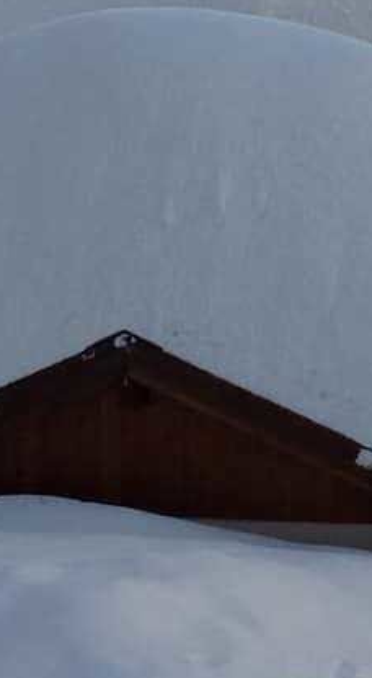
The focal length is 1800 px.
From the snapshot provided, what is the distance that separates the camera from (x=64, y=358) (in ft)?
35.4

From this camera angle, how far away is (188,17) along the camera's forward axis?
13.5 m

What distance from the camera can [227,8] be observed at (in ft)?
56.8

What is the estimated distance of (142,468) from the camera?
11051 millimetres

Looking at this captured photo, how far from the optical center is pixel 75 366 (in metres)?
10.7

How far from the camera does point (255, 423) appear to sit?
1046 centimetres

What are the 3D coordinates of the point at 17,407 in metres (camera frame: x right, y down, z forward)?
(-1.00, 0.40, 10.82)

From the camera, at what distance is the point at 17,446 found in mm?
11211

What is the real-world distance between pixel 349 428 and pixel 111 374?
143 cm

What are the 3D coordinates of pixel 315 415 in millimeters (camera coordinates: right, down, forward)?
(748, 440, 10416)

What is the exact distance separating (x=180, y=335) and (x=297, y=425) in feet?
2.98

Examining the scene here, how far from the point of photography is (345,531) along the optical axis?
35.6 ft

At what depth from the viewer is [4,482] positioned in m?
11.2

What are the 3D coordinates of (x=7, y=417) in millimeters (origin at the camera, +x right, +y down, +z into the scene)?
(-1065, 463, 10840)
